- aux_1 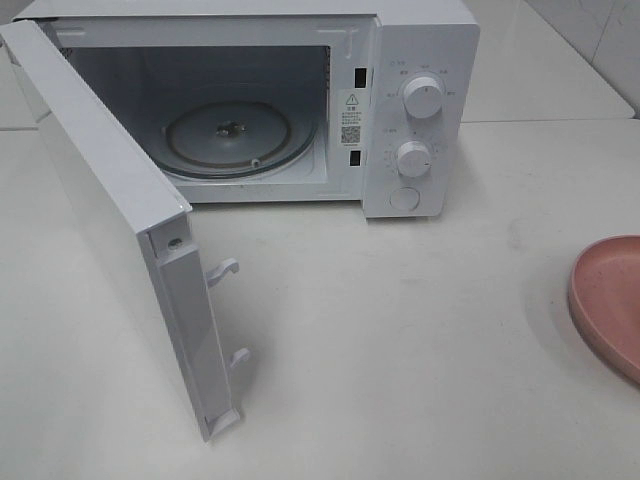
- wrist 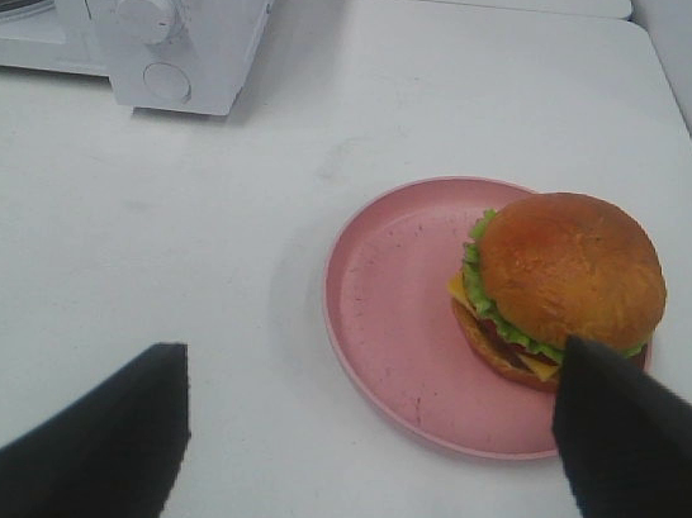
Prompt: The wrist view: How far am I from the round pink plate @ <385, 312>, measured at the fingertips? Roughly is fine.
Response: Roughly 29 centimetres.

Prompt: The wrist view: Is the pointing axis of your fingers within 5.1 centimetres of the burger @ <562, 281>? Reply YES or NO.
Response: NO.

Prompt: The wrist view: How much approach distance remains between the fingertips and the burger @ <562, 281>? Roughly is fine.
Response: Roughly 19 centimetres.

